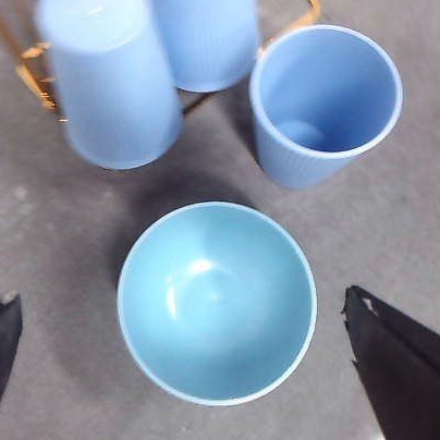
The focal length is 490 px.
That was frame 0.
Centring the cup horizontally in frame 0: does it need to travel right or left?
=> right
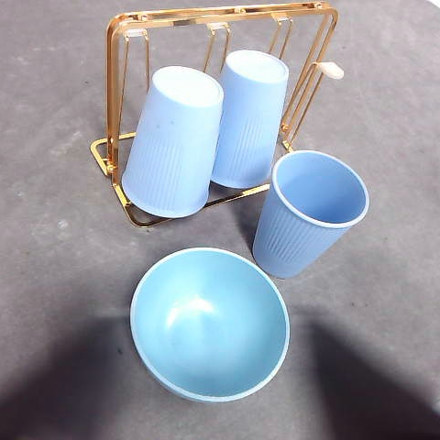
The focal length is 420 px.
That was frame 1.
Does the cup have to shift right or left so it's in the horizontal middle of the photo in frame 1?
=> left
